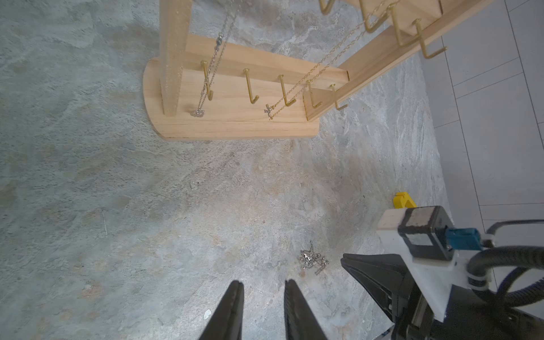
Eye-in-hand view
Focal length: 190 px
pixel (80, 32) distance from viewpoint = 188 mm
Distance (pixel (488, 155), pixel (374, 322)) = 526 mm
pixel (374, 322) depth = 327 mm
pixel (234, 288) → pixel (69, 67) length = 243 mm
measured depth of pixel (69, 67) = 180 mm
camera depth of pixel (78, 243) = 166 mm
